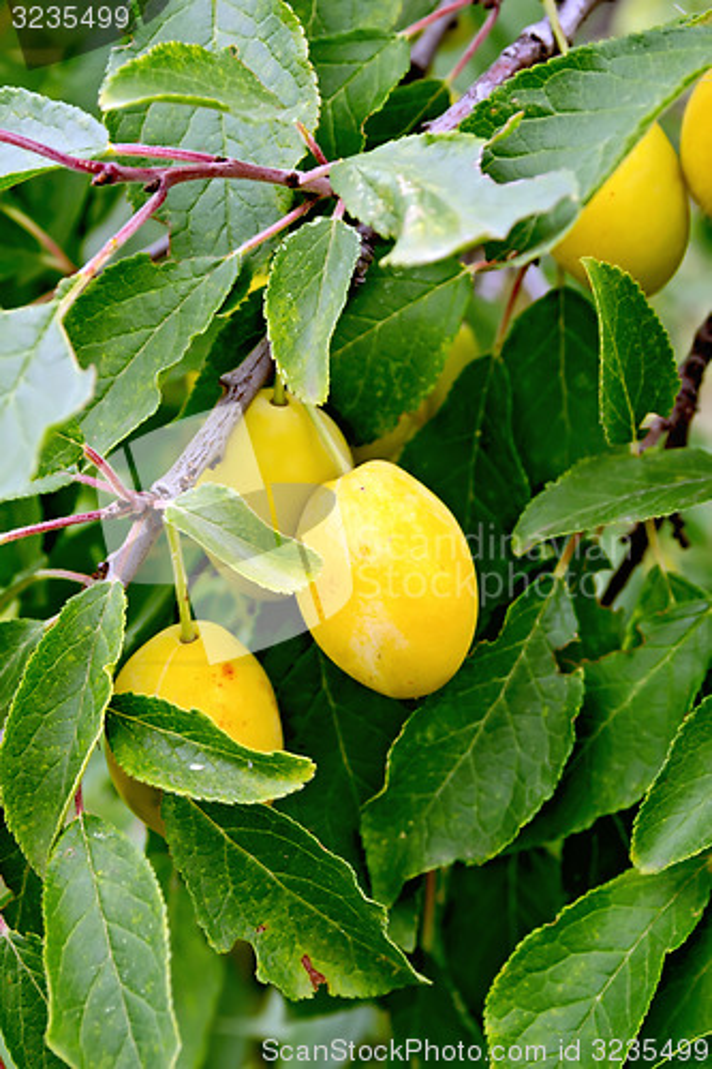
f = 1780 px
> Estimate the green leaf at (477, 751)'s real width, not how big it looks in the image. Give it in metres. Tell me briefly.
The green leaf at (477, 751) is approximately 0.028 metres in width.
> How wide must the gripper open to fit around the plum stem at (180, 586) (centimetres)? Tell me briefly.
The span of the plum stem at (180, 586) from edge to edge is 0.2 centimetres.
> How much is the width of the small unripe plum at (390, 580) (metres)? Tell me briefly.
The real width of the small unripe plum at (390, 580) is roughly 0.029 metres.
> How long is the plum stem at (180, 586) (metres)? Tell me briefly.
The longest side of the plum stem at (180, 586) is approximately 0.021 metres.
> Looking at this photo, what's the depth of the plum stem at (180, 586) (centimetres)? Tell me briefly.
From the lens, the plum stem at (180, 586) is about 29.8 centimetres away.
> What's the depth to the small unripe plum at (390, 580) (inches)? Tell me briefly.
The z-distance from the camera to the small unripe plum at (390, 580) is 11.3 inches.
